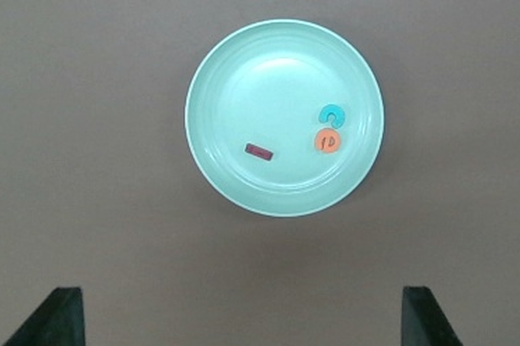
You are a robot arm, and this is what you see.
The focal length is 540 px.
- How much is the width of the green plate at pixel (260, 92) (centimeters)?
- Approximately 19.7 cm.
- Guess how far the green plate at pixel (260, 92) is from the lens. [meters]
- Maybe 0.555 m.
